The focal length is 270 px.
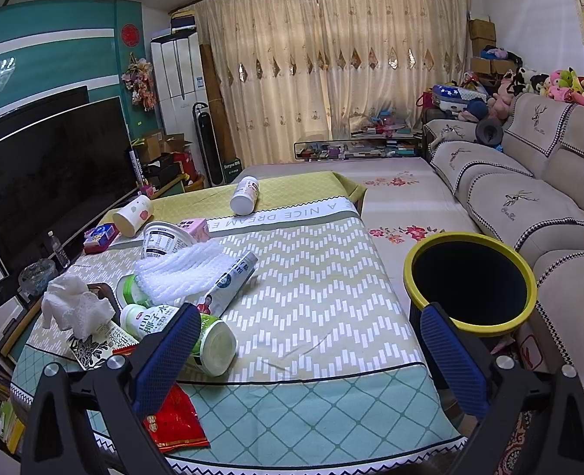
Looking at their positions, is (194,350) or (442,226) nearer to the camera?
(194,350)

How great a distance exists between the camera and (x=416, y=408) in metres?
0.17

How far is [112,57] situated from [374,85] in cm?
270.0

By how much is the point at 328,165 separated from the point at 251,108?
1176mm

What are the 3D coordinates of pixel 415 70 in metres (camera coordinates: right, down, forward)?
(1.262, -1.741, 2.169)

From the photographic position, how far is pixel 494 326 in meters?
0.25

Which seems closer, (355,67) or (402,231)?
(402,231)

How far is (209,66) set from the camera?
2.41 metres

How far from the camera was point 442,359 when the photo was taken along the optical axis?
0.08 metres

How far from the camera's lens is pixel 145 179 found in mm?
1961

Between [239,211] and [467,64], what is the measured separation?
117.13 inches

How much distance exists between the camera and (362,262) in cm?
34.5

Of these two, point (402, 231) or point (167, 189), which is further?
point (167, 189)

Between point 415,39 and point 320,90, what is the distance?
3.948ft

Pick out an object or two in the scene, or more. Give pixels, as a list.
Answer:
- yellow-rimmed trash bin [471, 325]
- sofa [573, 208]
- coconut-water bottle [216, 348]

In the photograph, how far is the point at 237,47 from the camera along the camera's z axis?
2.36 meters

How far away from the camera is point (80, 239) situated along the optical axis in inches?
55.03

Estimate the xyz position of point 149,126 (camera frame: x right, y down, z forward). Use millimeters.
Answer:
(-1486, -1122, 2300)
